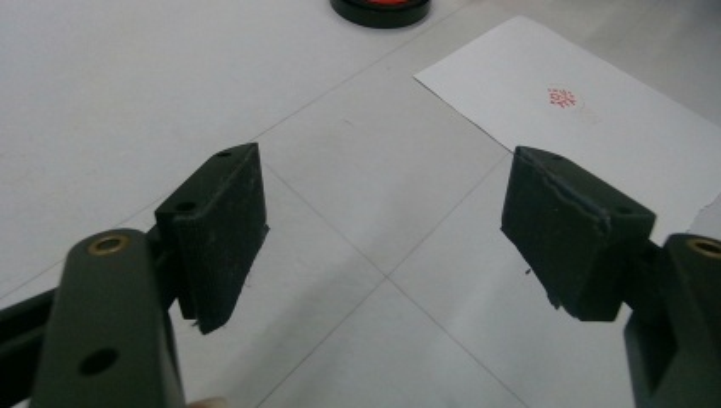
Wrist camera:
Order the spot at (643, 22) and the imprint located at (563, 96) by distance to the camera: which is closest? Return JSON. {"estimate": "imprint located at (563, 96)"}
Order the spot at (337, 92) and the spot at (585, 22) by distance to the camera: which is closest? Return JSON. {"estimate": "spot at (337, 92)"}
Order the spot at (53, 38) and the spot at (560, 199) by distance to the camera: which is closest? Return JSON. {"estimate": "spot at (560, 199)"}
